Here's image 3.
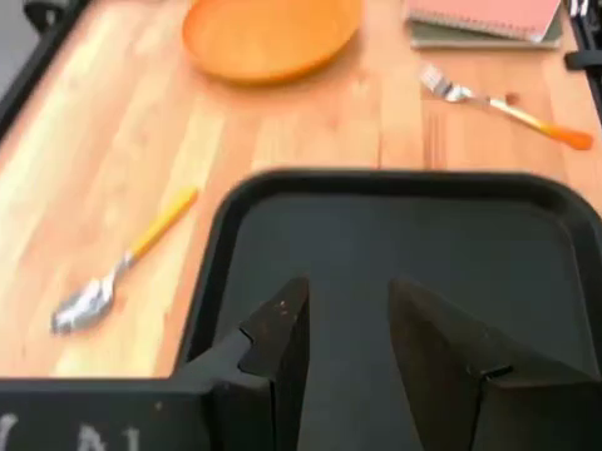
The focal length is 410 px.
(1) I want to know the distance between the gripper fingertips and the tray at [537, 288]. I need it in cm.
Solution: roughly 30.0 cm
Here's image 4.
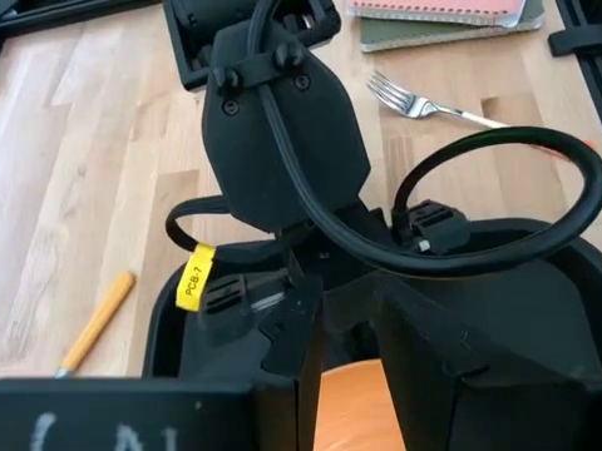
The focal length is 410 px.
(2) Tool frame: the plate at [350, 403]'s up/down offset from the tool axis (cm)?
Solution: down: 15.6 cm
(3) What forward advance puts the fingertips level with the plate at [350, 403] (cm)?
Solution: roughly 12.8 cm
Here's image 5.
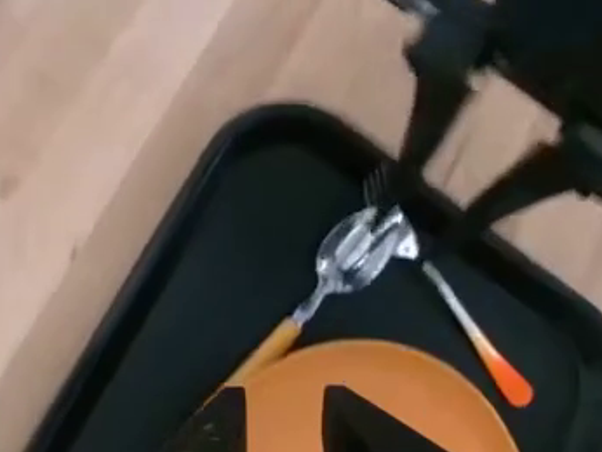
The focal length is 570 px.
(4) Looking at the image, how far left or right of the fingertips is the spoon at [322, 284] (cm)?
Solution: right: 4.5 cm
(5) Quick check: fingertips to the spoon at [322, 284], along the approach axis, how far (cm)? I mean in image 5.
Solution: roughly 25.1 cm
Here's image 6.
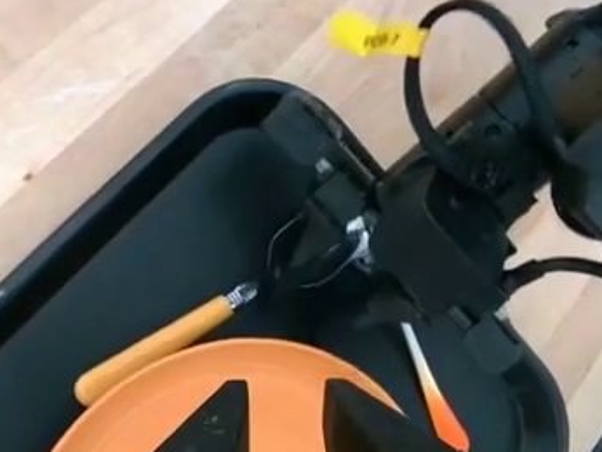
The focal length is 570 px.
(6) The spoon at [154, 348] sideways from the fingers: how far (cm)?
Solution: left: 5.5 cm
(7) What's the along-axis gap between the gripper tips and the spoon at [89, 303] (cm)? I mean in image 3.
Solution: roughly 23.2 cm
